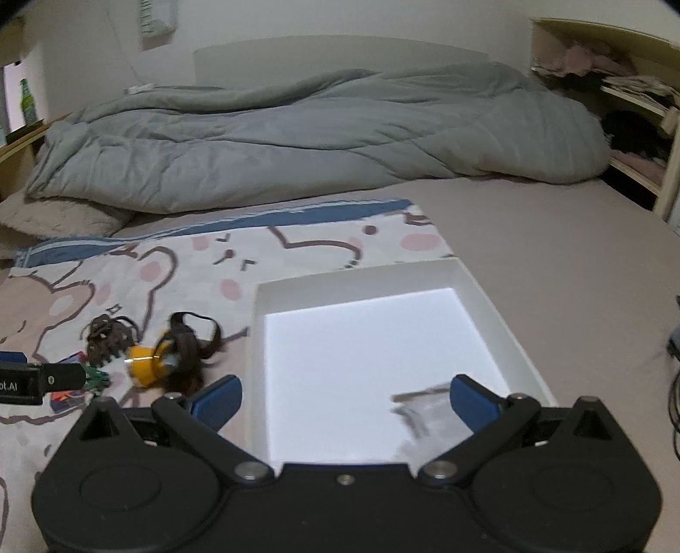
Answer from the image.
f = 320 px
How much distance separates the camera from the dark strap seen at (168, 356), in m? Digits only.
0.299
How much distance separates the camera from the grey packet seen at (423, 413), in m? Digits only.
0.265
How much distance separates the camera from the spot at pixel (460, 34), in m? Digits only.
0.948
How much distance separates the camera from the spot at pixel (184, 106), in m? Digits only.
0.779
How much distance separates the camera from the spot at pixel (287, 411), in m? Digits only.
0.298
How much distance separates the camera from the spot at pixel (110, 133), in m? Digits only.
0.649
